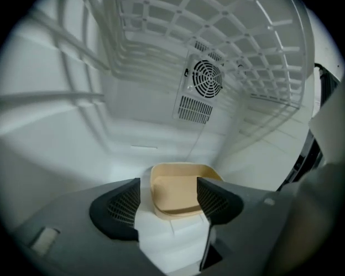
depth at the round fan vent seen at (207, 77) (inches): 5.6
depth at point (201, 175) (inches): 8.3
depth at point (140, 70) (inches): 4.5
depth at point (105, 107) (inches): 4.6
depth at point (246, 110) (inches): 8.1
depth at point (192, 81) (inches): 5.7
